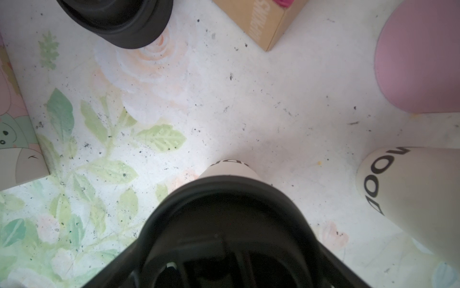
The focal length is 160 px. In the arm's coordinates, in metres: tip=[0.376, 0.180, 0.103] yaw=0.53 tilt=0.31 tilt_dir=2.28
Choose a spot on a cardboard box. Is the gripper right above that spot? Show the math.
Cardboard box: at (264, 19)
Where the gripper would land: (231, 184)
Error right in the image ≈ 0.024 m
Error up in the image ≈ 0.136 m
Image right, in the arm's axes = (cos(yaw), sin(yaw)) = (cos(0.53), sin(0.53)) = (0.863, 0.506)
Image up, in the arm's axes = (-sin(yaw), cos(yaw)) = (-0.506, 0.863)
Move = error right × image right + error up × image up = 0.024 × (0.863, 0.506) + 0.136 × (-0.506, 0.863) = (-0.048, 0.130) m
Target = tip + move = (0.376, 0.180) + (-0.048, 0.130) = (0.328, 0.310) m
Length of the move = √((-0.048)² + 0.130²) = 0.139 m
Lined up (within 0.02 m)? 0.139 ≥ 0.02, so no
